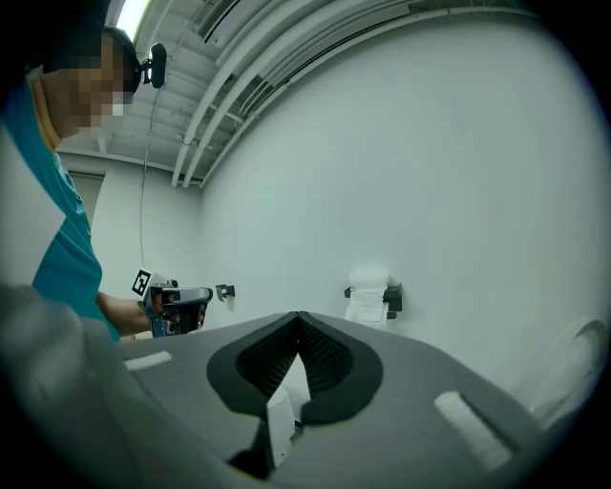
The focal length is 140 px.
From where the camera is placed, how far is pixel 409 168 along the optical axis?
0.402 metres

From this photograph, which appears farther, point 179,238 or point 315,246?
point 179,238

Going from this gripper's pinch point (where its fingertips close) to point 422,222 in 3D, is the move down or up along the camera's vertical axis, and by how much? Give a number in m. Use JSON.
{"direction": "up", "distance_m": 0.116}

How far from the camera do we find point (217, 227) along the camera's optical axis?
4.507ft

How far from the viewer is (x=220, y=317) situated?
1273 mm

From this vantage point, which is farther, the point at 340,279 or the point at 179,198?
the point at 179,198

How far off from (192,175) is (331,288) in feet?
7.935

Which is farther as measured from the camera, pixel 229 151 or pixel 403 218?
pixel 229 151

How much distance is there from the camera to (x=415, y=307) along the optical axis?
1.221ft

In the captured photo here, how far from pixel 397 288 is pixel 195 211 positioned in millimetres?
2509

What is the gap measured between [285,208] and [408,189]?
1.850 ft

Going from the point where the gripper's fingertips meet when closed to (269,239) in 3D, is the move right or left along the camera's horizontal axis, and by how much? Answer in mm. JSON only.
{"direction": "left", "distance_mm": 199}

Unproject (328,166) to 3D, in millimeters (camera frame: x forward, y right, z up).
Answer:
(602, 106, 339)

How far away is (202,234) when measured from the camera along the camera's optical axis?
1729 millimetres

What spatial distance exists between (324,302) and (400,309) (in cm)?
29.6

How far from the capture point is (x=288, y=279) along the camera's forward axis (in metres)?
0.707

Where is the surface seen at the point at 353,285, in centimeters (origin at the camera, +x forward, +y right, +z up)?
(44.2, 15.6, -13.9)

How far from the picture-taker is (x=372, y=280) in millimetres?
418

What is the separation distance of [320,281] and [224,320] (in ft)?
3.913

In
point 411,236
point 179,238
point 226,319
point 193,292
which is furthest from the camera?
point 179,238

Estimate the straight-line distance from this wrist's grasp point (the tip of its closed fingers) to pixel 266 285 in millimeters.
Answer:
765

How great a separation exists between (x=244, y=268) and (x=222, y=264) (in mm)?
420

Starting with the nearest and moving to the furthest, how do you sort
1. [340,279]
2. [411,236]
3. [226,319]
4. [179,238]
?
1. [411,236]
2. [340,279]
3. [226,319]
4. [179,238]

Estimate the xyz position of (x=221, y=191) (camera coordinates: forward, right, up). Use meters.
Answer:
(1.397, -0.919, 0.550)

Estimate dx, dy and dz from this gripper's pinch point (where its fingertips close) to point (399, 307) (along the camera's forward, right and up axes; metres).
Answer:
(0.290, 0.312, -0.159)

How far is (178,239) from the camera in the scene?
158.7 cm

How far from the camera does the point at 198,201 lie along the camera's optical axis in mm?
1912
